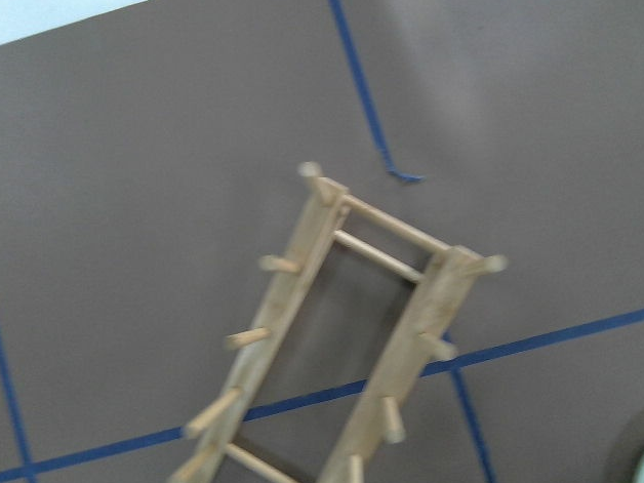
Depth reading at the point at (86, 83)? Use a full sentence. Answer: Along the camera's viewing axis, the point at (86, 83) is 457 mm out.
How far does the point at (137, 86) lie from the point of view of this shot? Use a full sentence. Answer: Along the camera's viewing axis, the point at (137, 86) is 454 mm out.
Depth estimate for the point at (292, 186), please. Use a full sentence. Answer: From the lens, the point at (292, 186) is about 433 mm away.
is the camera less than 1000 mm away from the point at (621, 303) Answer: yes
For this image, determine the depth of the point at (512, 459). Use a full sentence. Answer: The range from the camera to the point at (512, 459) is 400 mm.
Distance of the point at (217, 303) from camera < 930 mm? Answer: yes
